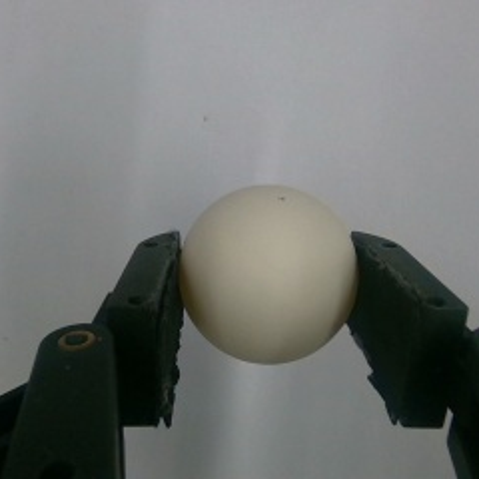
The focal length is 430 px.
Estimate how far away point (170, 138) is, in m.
0.19
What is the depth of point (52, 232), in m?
0.20
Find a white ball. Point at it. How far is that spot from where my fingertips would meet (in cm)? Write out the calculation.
Where the fingertips would meet: at (264, 268), depth ≈ 11.4 cm
White ball: at (266, 254), depth ≈ 7.8 cm
Forward = object depth - fingertip depth = 7.8 - 11.4 = -3.6 cm
Right of the fingertips ≈ -0.3 cm
Down from the fingertips ≈ -0.5 cm
Total distance = sqrt(forward^2 + right^2 + down^2) = sqrt((-3.6)^2 + (-0.3)^2 + (-0.5)^2) = 3.6 cm
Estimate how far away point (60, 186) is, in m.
0.20
